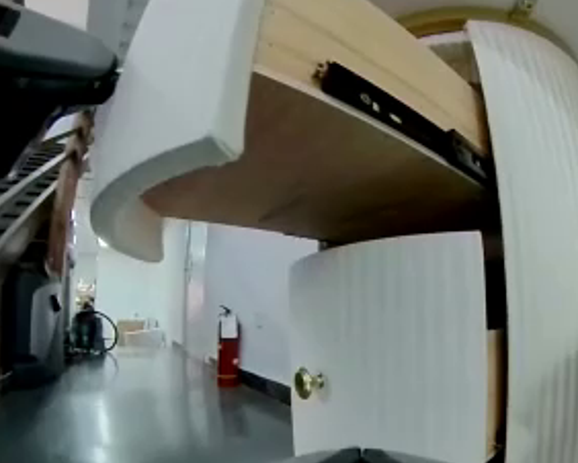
Tell me the distance from the viewpoint to the black slide rail located at (404, 115). Give it in metres. Answer in JSON. -> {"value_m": 0.184}
Which object, the spot at pixel (208, 308) or the spot at pixel (468, 103), has more distance to the camera? Answer in JSON. -> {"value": "spot at pixel (208, 308)"}
Find the depth of the spot at pixel (148, 160). Give it in metres. Answer in JSON. -> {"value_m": 0.132}
Which lies at the greater depth: the spot at pixel (140, 171) or the spot at pixel (445, 289)? Answer in JSON. -> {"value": "spot at pixel (445, 289)"}
